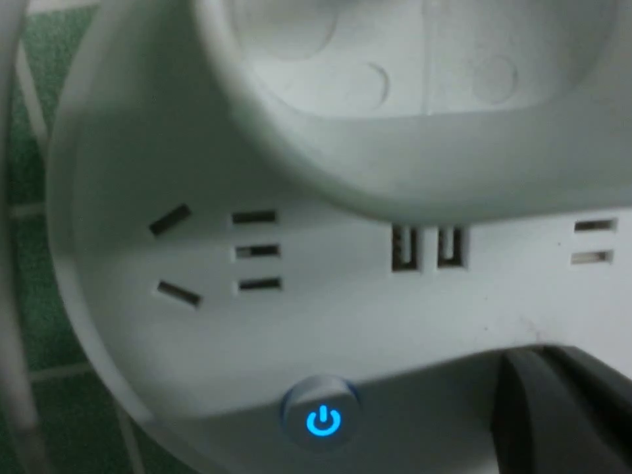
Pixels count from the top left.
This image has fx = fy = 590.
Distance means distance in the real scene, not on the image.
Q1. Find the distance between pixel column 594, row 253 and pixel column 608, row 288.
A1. Approximately 0.3in.

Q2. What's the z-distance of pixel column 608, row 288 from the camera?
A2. Looks like 4.6in.

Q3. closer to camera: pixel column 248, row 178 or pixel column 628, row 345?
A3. Looks like pixel column 248, row 178.

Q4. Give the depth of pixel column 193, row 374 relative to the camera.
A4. The depth is 4.4in.

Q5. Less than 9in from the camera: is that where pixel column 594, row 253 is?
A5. Yes

